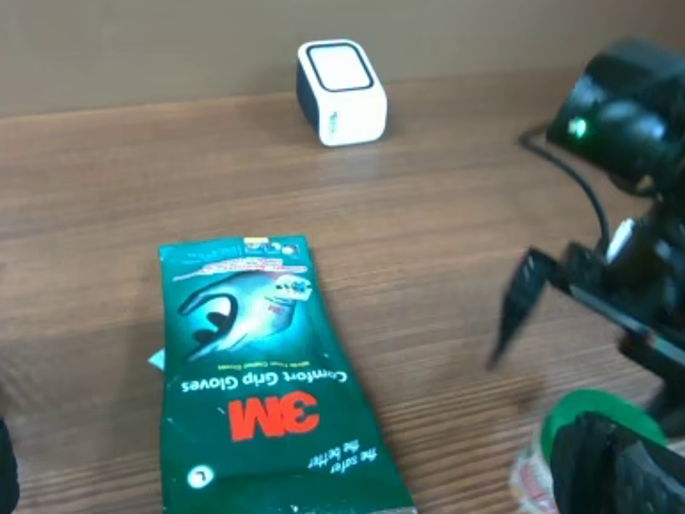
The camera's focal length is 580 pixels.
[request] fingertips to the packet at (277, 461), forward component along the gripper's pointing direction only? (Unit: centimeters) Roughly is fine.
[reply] roughly 17 cm
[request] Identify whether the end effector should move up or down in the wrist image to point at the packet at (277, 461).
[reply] down
